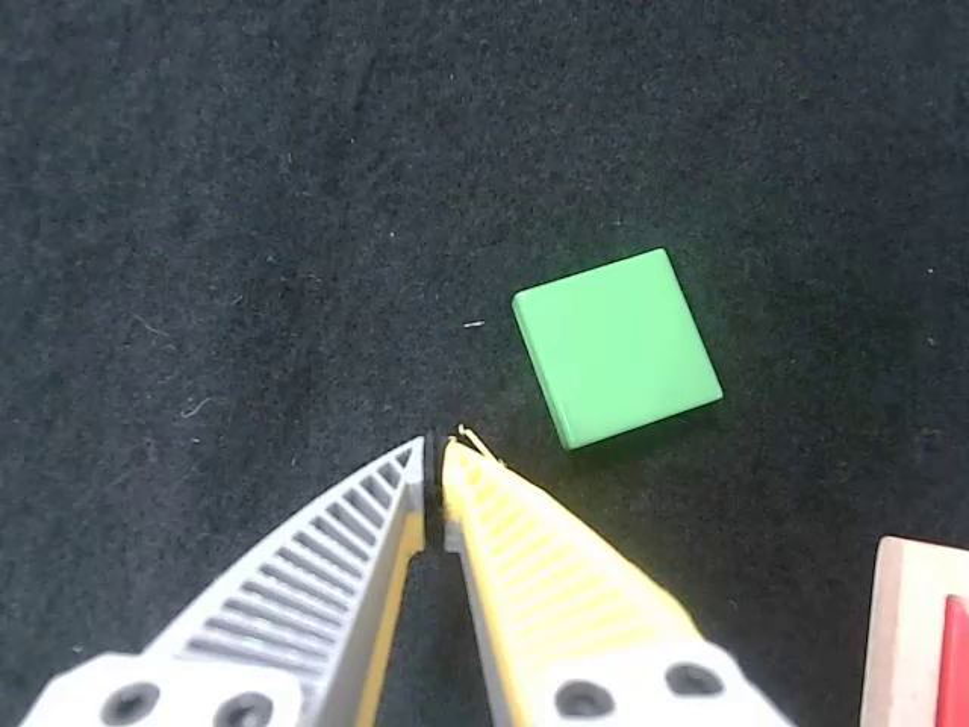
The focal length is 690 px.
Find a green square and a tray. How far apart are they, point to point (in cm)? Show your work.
Green square: pixel (616, 347), depth ≈ 14.5 cm
Tray: pixel (909, 636), depth ≈ 14.1 cm
Gap in the image plane ≈ 8.4 cm
Depth gap = 14.5 - 14.1 = 0.4 cm
Total distance = sqrt(gap in the image plane^2 + depth gap^2) = sqrt(8.4^2 + 0.4^2) = 8.4 cm
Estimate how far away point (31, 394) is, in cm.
14.6
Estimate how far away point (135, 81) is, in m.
0.158
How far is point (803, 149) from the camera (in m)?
0.164
